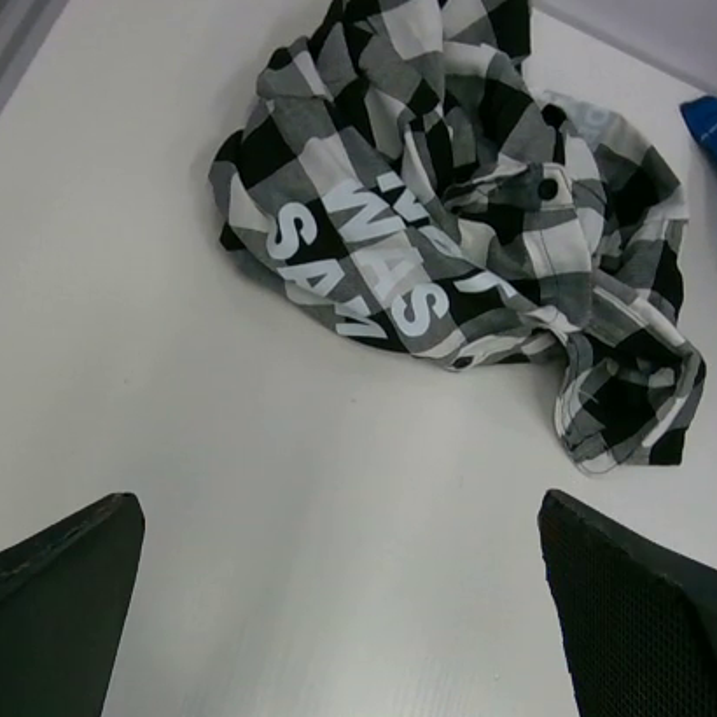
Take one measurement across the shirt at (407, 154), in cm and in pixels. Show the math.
True size ≈ 30.7 cm
Edge pixels: (260, 73), (679, 303)
Size in the image = √((679 - 260)² + (303 - 73)²) = 478 px
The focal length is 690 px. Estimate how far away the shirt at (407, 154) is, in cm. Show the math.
Distance from the camera = focal length · true size / size in the image = 690 · 30.7 / 478 = 44.3 cm
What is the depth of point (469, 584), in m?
0.416
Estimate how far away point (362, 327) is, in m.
0.424
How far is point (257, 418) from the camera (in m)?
0.413
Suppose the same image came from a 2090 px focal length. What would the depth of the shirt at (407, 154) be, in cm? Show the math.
Distance from the camera = focal length · true size / size in the image = 2090 · 30.7 / 478 = 134.2 cm
